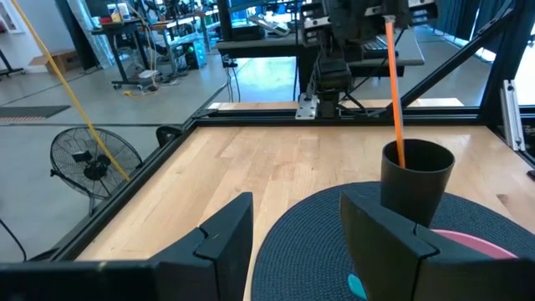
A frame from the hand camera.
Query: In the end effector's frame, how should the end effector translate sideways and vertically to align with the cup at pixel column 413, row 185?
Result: 14.8 centimeters to the right, 7.9 centimeters down.
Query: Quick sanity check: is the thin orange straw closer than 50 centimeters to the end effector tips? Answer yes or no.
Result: Yes.
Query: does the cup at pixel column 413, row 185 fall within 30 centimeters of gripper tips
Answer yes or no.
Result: Yes.
